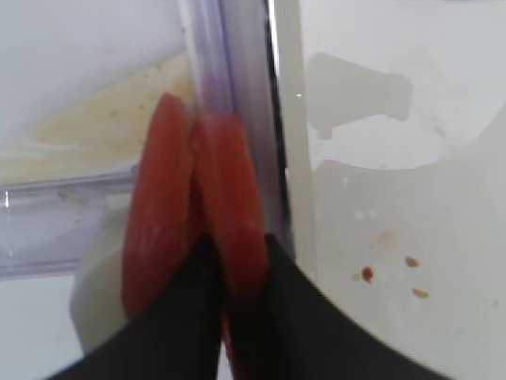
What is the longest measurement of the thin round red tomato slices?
About 41 mm, I think.
